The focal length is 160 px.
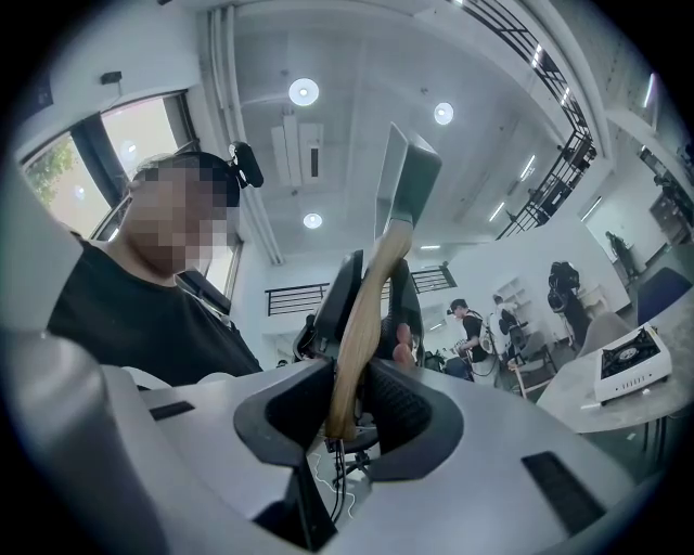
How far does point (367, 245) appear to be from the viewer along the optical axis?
5.211 m

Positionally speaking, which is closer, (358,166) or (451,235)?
(358,166)

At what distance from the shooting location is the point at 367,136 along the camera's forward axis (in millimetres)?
2881

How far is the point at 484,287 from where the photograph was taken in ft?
11.878

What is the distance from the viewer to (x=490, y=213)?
458.0 cm

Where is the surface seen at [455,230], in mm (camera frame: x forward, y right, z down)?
(5380, 3951, -1746)

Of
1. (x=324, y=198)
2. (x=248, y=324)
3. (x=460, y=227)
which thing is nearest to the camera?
(x=248, y=324)

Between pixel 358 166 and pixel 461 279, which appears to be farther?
pixel 461 279

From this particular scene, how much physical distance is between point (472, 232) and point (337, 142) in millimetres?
5524

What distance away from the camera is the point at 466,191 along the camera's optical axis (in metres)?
4.315

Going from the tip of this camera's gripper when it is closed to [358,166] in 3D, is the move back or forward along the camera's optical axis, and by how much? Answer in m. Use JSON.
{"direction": "forward", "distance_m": 3.304}

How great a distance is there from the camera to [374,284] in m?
0.104

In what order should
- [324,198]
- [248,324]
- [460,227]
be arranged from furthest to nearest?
[460,227]
[324,198]
[248,324]

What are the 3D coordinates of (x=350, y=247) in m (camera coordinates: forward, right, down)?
(5.209, 0.020, -0.944)

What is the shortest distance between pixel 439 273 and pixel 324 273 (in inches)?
148.62

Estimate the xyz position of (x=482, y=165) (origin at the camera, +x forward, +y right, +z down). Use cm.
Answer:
(355.8, 397.9, -337.9)

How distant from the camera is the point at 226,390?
49 mm

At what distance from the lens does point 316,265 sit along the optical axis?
4580mm

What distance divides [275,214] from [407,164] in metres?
4.403

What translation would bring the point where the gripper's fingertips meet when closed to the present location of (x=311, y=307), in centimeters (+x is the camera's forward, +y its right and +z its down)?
(377.6, -92.7, 68.6)

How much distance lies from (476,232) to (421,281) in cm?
313.4

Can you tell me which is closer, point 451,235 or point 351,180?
point 351,180

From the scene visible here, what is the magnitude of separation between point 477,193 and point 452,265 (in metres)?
2.676

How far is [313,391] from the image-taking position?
0.076 m

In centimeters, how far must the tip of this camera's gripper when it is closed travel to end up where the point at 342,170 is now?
416.7

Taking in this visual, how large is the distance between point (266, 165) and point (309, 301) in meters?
3.295

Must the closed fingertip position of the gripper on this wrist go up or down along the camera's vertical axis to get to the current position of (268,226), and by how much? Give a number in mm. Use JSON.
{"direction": "up", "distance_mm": 1244}
